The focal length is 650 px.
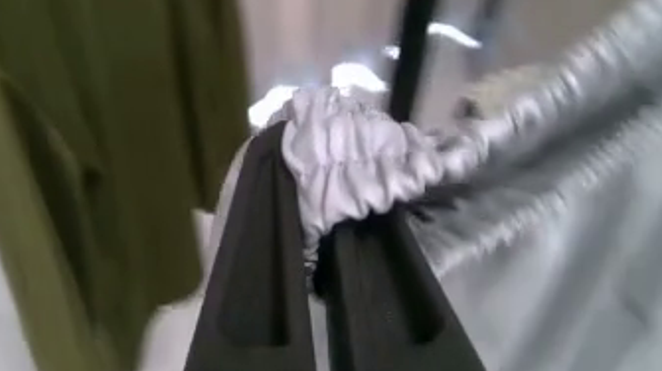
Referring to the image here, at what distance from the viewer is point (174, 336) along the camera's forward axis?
3.616ft

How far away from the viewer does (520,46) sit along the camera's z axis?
1694mm

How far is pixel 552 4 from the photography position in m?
1.59

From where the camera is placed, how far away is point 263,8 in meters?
1.41
